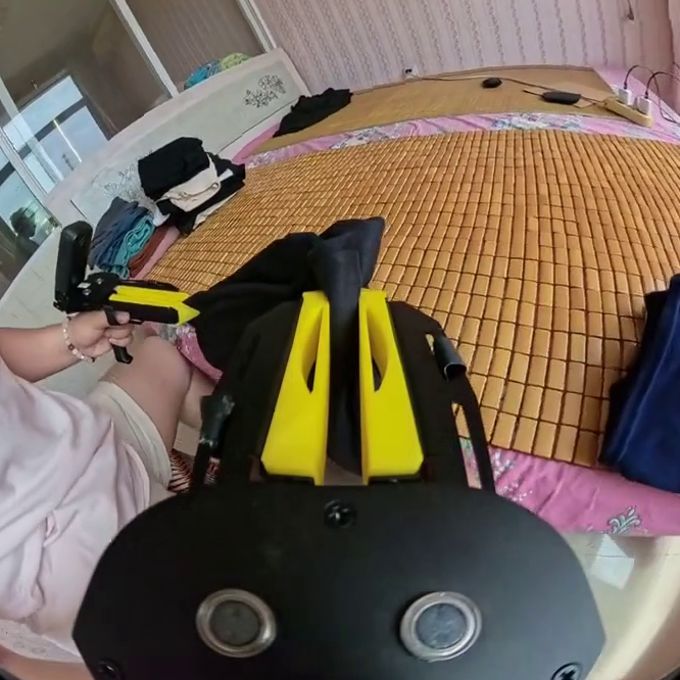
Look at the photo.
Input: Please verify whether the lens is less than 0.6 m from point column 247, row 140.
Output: no
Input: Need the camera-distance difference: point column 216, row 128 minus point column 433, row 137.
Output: roughly 0.548 m
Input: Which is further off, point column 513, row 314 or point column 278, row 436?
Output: point column 513, row 314
